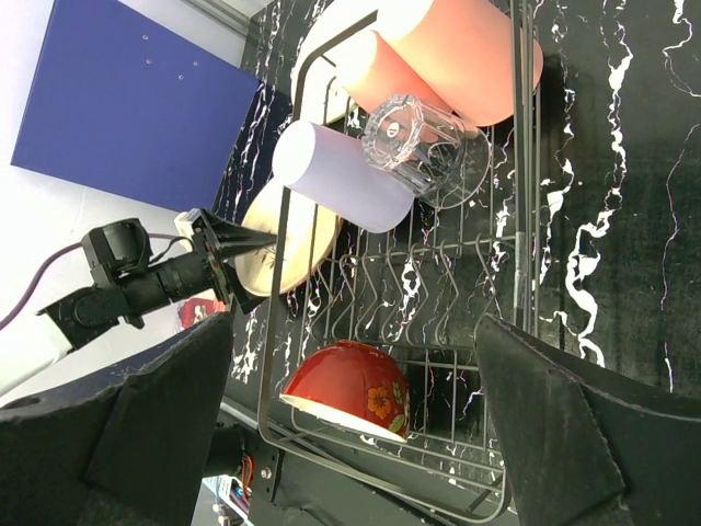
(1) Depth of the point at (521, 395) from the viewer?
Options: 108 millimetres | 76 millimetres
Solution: 108 millimetres
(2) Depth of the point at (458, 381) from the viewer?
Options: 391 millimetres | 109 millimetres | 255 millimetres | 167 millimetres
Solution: 391 millimetres
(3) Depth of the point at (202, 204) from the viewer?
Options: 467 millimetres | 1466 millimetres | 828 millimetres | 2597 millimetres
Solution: 828 millimetres
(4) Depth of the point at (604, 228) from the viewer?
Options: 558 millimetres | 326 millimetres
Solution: 326 millimetres
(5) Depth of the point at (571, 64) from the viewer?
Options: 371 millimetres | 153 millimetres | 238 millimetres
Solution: 371 millimetres
